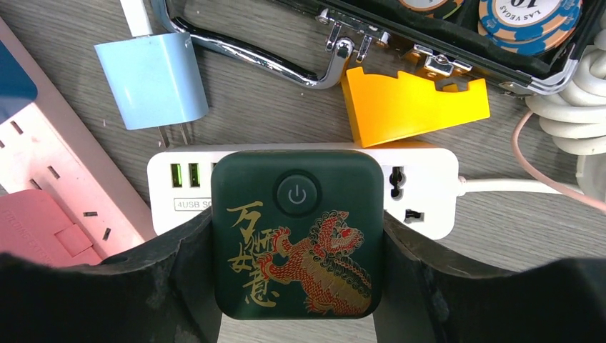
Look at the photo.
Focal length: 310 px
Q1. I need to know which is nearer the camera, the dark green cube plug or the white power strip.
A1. the dark green cube plug

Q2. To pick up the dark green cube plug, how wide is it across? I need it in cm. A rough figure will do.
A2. 6cm

